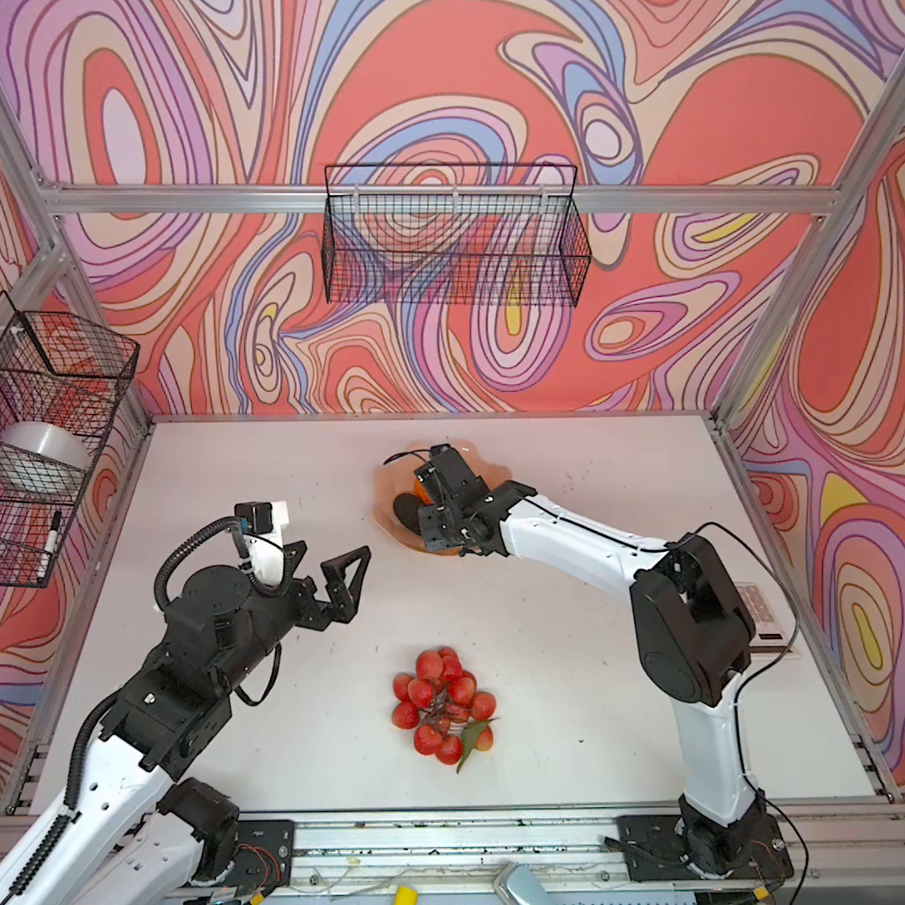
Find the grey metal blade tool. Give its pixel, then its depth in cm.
(518, 884), 68.3 cm
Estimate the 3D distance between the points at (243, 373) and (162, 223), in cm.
31.1
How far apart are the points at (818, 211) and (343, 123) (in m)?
0.734
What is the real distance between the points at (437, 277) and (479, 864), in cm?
87.8
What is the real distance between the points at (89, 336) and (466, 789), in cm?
80.6
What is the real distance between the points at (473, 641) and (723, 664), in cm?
43.0
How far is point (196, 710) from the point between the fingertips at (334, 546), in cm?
25.1
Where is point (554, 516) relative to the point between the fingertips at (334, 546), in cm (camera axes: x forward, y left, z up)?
-7.0, -24.2, 4.0
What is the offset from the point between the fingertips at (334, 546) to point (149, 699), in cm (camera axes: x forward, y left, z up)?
-19.9, 13.4, -10.7
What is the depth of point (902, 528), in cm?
81.8
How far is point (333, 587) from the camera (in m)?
0.620
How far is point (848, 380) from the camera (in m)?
0.920
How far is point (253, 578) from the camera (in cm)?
60.8
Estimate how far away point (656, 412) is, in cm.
129.1
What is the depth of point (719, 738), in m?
0.580
